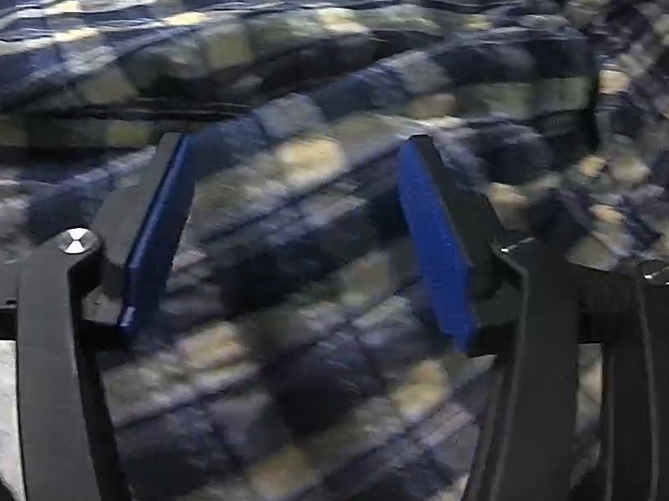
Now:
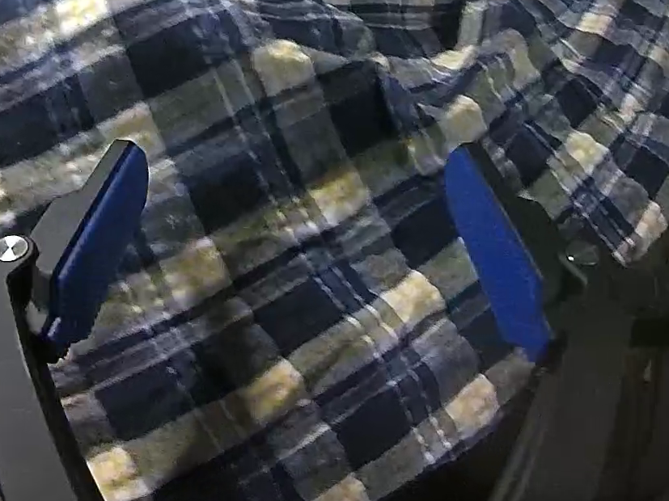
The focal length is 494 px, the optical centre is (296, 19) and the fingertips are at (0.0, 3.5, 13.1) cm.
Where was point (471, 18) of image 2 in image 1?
[602, 123]
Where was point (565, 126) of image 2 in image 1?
out of view
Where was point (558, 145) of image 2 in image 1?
[657, 237]
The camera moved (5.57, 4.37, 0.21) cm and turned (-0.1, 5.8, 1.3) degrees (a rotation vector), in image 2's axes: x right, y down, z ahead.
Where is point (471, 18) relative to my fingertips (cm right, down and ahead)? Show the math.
In image 1: (602, 123)
Lens distortion: too large to triangulate
Depth ≈ 20.1 cm
Right of the camera ≈ 7.4 cm
Down from the camera ≈ 0.0 cm
From the fingertips = (right, down, depth) - fingertips = (7.4, 0.0, 20.1) - (0.0, 3.5, 13.1) = (7.4, -3.5, 7.0) cm
Between the fingers? no
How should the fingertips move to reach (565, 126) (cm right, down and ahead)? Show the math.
In image 1: out of view, so can't triangulate
Depth ≈ 16.1 cm
Right of the camera ≈ 10.0 cm
Down from the camera ≈ 4.0 cm
From the fingertips = (right, down, depth) - fingertips = (10.0, 4.0, 16.1) - (0.0, 3.5, 13.1) = (10.0, 0.5, 3.0) cm
Between the fingers? no
